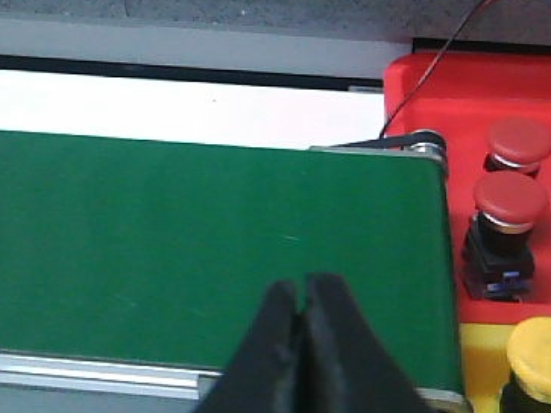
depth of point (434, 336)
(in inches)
13.1 inches
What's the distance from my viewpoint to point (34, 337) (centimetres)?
33.5 centimetres
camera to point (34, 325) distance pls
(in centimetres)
34.0 centimetres
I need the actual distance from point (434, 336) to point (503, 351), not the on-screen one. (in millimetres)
63 millimetres
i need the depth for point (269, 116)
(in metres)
0.568 metres
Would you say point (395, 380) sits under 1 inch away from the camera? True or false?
false
